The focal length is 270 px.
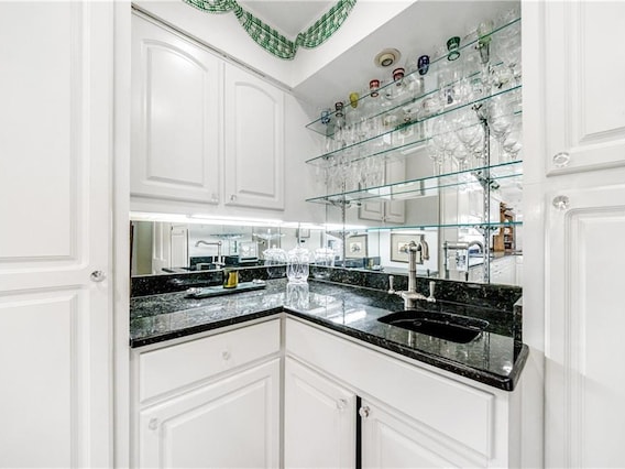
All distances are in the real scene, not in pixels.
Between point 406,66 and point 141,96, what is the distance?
1.36 metres

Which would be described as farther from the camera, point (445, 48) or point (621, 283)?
point (445, 48)

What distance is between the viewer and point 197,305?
1268 mm

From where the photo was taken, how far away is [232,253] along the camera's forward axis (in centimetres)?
178

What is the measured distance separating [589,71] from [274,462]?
5.70ft

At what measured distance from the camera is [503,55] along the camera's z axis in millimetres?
1095

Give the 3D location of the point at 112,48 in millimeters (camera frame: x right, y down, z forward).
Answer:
(-615, -571, 832)

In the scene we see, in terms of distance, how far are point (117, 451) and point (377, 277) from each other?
130 centimetres

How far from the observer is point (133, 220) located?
1.40m

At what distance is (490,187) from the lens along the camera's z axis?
1.18 m

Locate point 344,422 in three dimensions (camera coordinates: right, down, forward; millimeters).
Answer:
(116, 670, 953)

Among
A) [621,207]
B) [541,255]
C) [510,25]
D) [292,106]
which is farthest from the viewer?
[292,106]

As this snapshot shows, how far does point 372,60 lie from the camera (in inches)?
57.9

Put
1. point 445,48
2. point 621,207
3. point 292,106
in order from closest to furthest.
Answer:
1. point 621,207
2. point 445,48
3. point 292,106

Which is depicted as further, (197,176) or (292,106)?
(292,106)

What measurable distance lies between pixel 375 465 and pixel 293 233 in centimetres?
146

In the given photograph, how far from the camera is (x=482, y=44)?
1.12 meters

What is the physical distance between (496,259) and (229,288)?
4.48 feet

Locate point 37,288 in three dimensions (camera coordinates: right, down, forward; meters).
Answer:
(-0.73, 0.15, 0.72)

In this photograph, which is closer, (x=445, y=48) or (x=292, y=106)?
(x=445, y=48)

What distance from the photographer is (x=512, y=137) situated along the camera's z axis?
43.9 inches

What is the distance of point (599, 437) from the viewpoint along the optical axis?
646mm

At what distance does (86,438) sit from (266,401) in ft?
2.04
